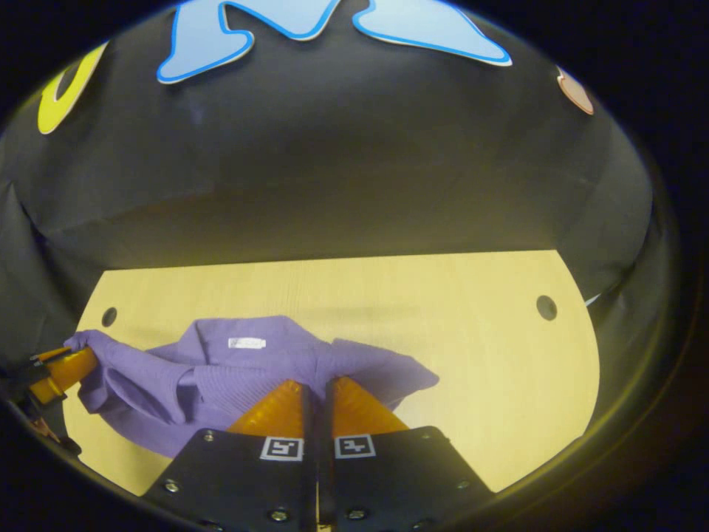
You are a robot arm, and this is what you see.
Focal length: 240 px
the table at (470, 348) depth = 30.1 centimeters.
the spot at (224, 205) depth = 29.7 centimeters.
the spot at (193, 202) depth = 28.3 centimeters.
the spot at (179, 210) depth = 29.0 centimeters.
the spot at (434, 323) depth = 33.4 centimeters.
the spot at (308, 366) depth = 13.8 centimeters.
